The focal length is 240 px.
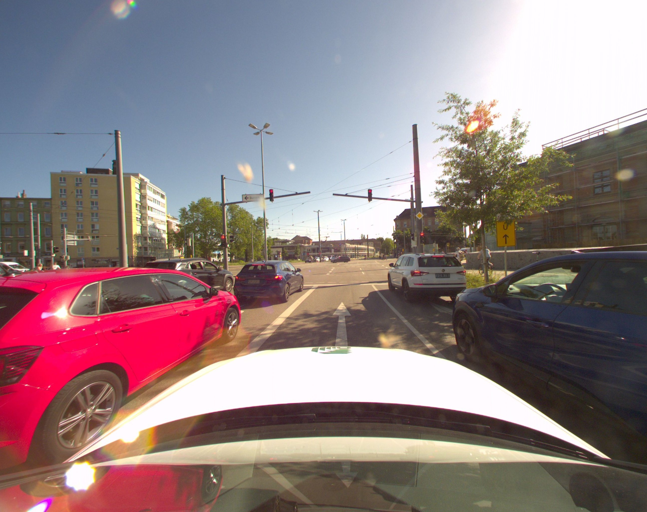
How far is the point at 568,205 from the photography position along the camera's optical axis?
27.8 m

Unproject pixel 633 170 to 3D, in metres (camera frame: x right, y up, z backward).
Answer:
(29.73, 8.01, -23.55)

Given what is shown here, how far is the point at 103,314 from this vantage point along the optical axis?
221 centimetres

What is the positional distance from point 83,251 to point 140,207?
15410 mm

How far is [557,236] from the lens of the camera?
96.5 feet

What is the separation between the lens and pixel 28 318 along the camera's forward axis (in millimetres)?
1756

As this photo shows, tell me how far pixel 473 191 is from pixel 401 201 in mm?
9126

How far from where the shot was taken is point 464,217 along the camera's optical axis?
8.85m

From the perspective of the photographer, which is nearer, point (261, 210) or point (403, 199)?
point (403, 199)

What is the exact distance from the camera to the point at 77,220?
186ft

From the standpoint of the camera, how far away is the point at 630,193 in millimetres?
23726

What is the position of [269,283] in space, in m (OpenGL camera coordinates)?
(-1.89, -0.93, -7.88)

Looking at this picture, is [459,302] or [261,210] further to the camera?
[261,210]

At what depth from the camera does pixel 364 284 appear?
1337 centimetres

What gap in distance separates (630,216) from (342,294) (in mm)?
32751

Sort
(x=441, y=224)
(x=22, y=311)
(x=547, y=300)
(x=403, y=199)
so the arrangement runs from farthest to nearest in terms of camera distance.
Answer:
1. (x=403, y=199)
2. (x=441, y=224)
3. (x=547, y=300)
4. (x=22, y=311)

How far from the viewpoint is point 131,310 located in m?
2.44

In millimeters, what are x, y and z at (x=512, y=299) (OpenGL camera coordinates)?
(2047, -492, -2693)

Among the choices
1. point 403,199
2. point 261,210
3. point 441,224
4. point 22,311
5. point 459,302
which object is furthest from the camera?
point 261,210

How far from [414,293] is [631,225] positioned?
3186cm

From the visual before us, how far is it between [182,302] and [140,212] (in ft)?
254

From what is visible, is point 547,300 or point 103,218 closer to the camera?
point 547,300

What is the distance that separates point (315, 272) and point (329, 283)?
10.4m
